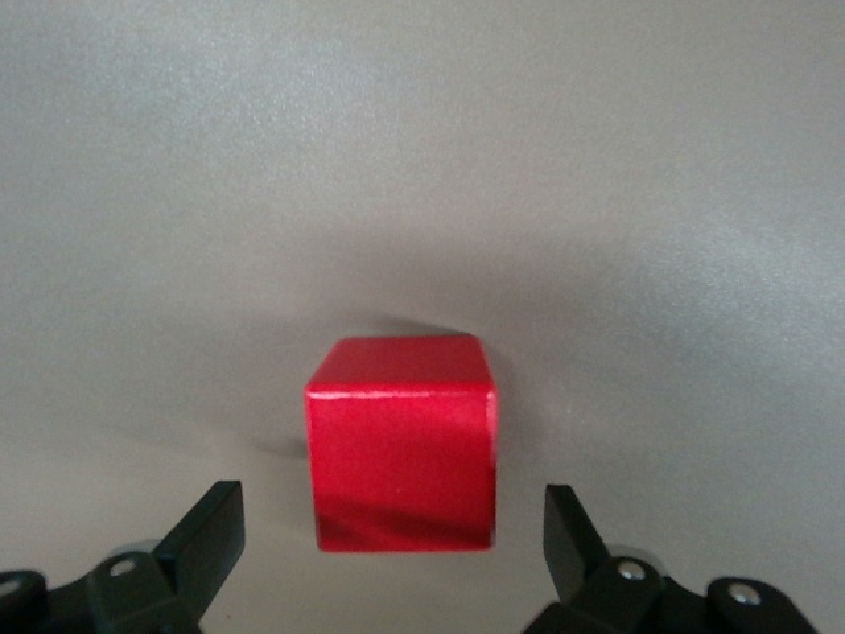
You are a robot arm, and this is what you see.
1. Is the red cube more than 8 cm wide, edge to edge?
Nope.
